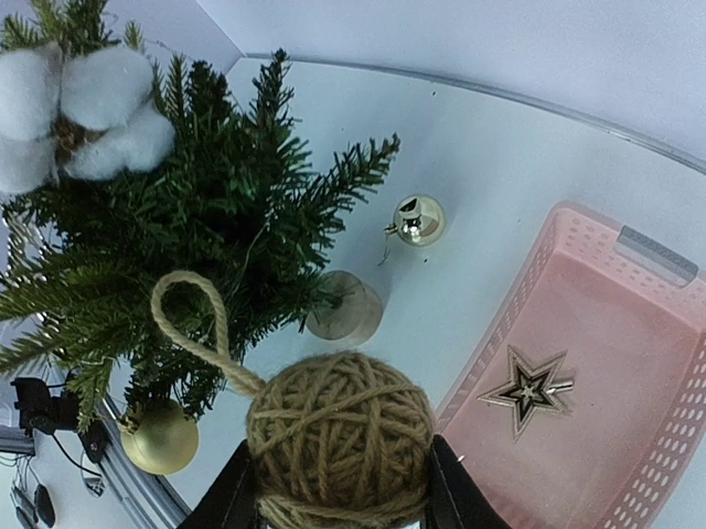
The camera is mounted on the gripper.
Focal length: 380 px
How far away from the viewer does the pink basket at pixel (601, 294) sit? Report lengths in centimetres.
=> About 32.1 centimetres.
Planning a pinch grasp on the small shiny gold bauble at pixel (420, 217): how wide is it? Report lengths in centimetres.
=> About 5.6 centimetres.
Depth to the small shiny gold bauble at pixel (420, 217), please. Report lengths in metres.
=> About 0.388 metres.
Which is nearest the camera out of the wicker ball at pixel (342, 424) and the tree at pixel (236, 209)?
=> The wicker ball.
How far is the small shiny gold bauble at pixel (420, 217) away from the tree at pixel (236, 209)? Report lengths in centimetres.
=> About 27.5 centimetres.
